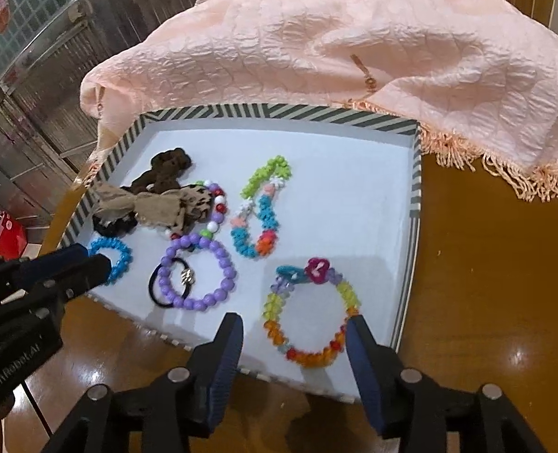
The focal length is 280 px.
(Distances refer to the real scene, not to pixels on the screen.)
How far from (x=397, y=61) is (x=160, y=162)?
27.2cm

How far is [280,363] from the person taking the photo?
176 mm

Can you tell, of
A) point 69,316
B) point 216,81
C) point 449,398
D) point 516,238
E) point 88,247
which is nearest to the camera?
point 449,398

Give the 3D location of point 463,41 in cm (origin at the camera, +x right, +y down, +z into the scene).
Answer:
(16.3, -17.4, 17.3)

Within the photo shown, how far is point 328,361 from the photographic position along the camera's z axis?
0.549 feet

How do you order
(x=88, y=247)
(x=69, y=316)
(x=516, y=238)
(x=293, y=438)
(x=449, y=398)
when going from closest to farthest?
(x=449, y=398), (x=293, y=438), (x=516, y=238), (x=69, y=316), (x=88, y=247)

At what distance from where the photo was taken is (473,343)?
0.15 meters

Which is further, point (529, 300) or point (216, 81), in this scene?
point (216, 81)

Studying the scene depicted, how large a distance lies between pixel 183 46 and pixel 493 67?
1.058ft

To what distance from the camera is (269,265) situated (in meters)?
0.21

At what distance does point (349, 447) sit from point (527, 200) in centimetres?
26.7

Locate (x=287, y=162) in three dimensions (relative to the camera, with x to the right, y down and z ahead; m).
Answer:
(0.008, -0.061, 0.263)

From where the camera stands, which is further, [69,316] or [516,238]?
[69,316]

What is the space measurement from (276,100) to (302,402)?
31.6cm

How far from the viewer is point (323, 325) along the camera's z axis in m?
0.18

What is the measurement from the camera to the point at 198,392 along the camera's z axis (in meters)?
0.07

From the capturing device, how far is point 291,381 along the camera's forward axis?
16.7cm

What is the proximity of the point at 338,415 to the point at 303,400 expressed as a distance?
0.086 feet

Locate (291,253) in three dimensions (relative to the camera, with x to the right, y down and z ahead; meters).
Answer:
(0.010, 0.021, 0.216)

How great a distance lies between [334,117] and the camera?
249mm

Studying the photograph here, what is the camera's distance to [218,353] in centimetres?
8.9

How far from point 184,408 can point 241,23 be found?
0.34 meters

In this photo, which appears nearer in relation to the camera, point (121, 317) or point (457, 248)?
point (457, 248)
